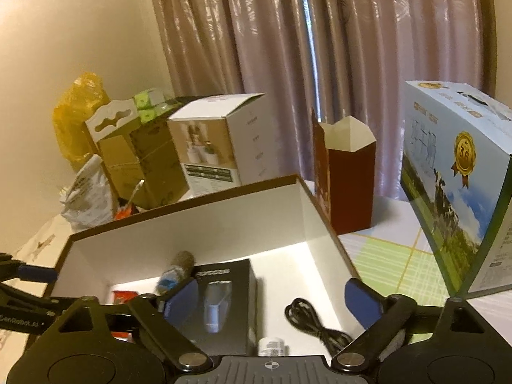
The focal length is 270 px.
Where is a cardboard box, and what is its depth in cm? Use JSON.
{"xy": [225, 137], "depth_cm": 39.3}
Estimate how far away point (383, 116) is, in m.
1.115
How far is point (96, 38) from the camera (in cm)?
110.1
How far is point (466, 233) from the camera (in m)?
0.238
